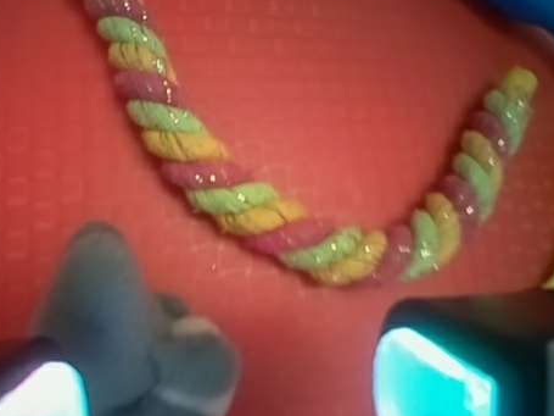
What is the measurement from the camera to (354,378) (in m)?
0.13

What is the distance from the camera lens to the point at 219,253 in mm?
123

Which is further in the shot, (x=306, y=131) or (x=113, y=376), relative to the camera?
(x=306, y=131)

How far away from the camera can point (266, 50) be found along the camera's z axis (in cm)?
14.2

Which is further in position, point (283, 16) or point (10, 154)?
point (283, 16)

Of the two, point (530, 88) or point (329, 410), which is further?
point (530, 88)

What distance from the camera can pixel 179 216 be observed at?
122 mm

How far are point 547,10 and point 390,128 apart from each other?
0.283 feet

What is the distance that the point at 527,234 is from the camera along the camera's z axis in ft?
0.51

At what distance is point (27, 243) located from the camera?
109 millimetres

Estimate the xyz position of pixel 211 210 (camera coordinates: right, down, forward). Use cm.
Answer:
(-1.9, 0.1, 11.6)

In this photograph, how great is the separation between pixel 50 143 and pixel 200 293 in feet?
0.21

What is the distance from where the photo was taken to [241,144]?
13.2 cm

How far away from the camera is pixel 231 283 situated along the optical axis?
122mm

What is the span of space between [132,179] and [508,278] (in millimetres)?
137

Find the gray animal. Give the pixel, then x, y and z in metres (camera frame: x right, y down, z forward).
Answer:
[140, 367], at (-0.027, 0.032, 0.077)

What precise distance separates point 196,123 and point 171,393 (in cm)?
7.2

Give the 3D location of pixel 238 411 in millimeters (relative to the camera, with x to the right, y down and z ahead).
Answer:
(-11, 60, 115)
